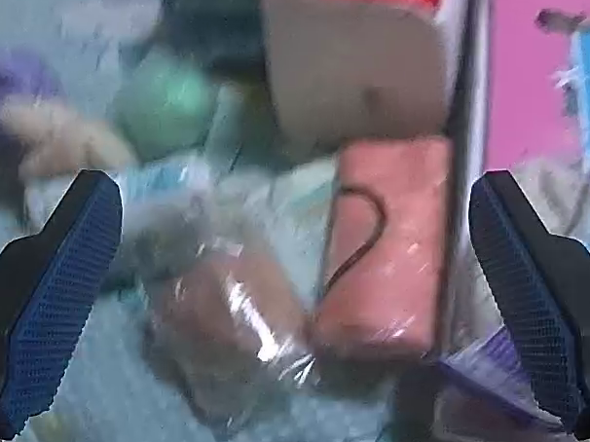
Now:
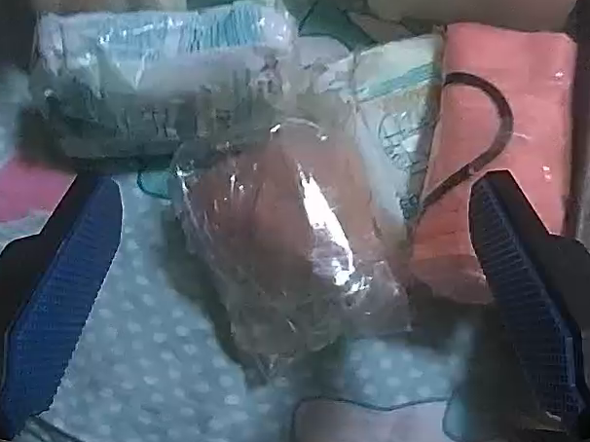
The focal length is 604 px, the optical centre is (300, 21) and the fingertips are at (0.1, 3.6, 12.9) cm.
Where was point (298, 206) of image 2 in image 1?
[223, 299]
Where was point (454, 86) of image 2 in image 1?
[344, 197]
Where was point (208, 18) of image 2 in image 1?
[147, 173]
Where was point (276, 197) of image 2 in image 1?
[209, 294]
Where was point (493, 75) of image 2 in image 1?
[377, 182]
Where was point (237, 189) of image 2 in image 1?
[182, 292]
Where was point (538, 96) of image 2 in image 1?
[416, 193]
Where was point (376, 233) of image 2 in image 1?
[289, 314]
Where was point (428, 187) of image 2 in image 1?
[327, 276]
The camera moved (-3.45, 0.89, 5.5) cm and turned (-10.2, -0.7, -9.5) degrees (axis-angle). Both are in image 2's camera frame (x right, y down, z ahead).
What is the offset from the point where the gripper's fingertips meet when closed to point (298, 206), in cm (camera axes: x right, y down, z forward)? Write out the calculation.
Same point in image 1: (223, 299)
Lens distortion: too large to triangulate
Depth: about 13.8 cm
Right of the camera: about -0.1 cm
Down from the camera: about 4.4 cm
From the fingertips = (right, down, depth) - fingertips = (-0.1, 4.4, 13.8) - (0.1, 3.6, 12.9) = (-0.2, 0.8, 0.9) cm
Between the fingers? maybe
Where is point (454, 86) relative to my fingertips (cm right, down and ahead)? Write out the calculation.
Same point in image 1: (344, 197)
Lens distortion: small
Corrected for the turn = (344, 197) rotated by (10.2, 0.7, 9.5) degrees = (330, 91)
Disparity in x = 330 - 454 = -124 px
Pixels from centre = 330 - 300 = 30 px
Depth = (focal length * move right - pixels from centre * move ahead) / disparity = (604 * (-3.45) - 30 * 5.5) / (-124) = (-2083.8 - 165) / (-124) = -2248.8 / (-124) = 18.1 cm
Right of the camera = (x - centre x) * depth / focal length = (454 - 300) * 18.1 / 604 = 4.6 cm
Down from the camera = (y - centre y) * depth / focal length = (86 - 21) * 18.1 / 604 = 1.9 cm
From the fingertips = (right, down, depth) - fingertips = (4.6, 1.9, 18.1) - (0.1, 3.6, 12.9) = (4.5, -1.7, 5.2) cm
Between the fingers? no
